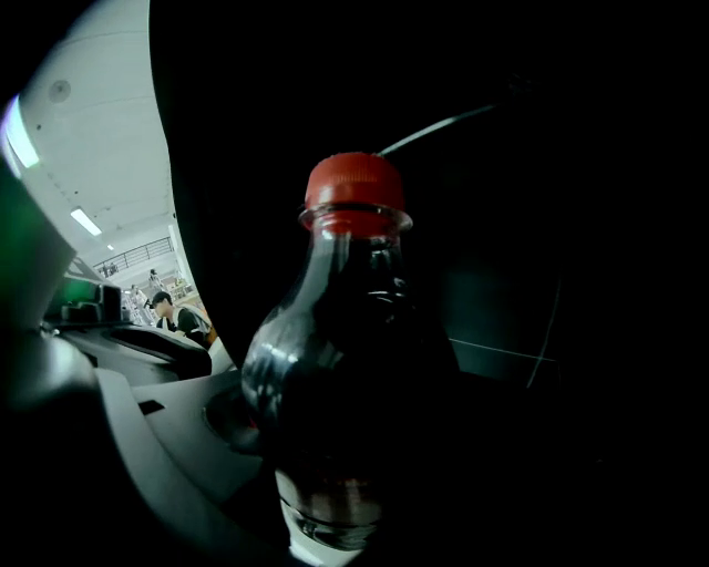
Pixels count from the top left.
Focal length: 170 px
Depth reading at the spot at (460, 348)? Roughly is fine. Answer: around 24 cm
how far is the spot at (502, 362) from the spot at (355, 235) in real life
Roughly is fine. Answer: around 29 cm
Calculate the distance from the spot at (337, 241) to the spot at (480, 364). Roughly is fine. Answer: around 30 cm
